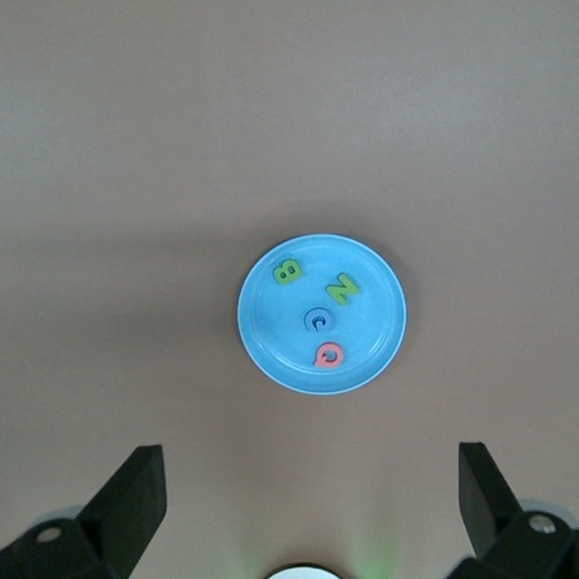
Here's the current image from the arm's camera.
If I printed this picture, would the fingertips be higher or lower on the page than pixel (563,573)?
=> Higher
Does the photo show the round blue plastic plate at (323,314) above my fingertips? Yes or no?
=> Yes
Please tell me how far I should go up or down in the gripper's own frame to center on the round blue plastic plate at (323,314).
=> 0.042 metres down
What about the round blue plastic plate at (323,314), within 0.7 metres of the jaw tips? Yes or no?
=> Yes
